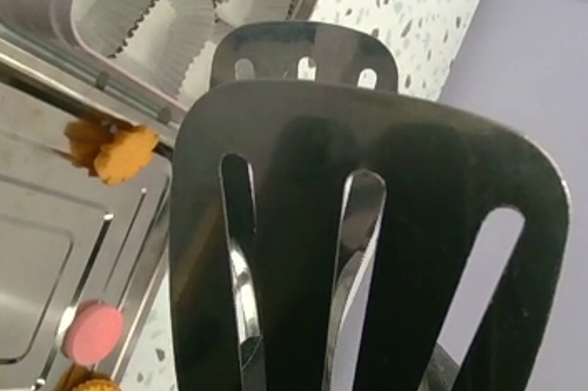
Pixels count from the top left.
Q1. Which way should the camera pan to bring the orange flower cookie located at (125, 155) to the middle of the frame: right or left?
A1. left

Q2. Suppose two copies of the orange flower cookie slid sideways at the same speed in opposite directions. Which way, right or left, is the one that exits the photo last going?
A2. right

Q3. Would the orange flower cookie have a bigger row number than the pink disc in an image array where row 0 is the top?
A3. no

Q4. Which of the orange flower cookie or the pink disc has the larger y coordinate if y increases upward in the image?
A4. the orange flower cookie

